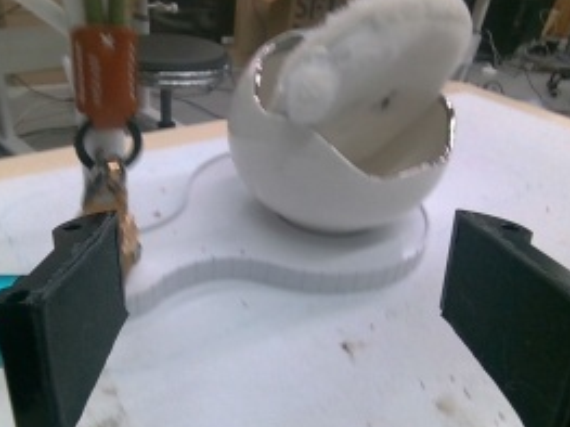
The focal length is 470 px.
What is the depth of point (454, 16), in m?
0.23
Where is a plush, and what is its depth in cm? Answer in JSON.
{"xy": [369, 68], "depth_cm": 22.0}
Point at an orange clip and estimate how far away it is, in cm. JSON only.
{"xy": [102, 44], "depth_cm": 17.4}
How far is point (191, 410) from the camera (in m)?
0.20
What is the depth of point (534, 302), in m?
0.08
